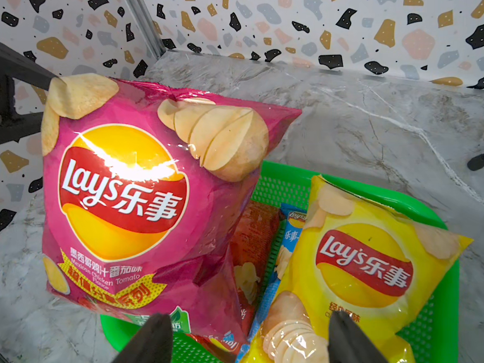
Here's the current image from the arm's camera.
| side shift to align with the yellow bag at (x=361, y=263) | Right 10 cm |
| gripper advance to level with the yellow bag at (x=361, y=263) | 13 cm |
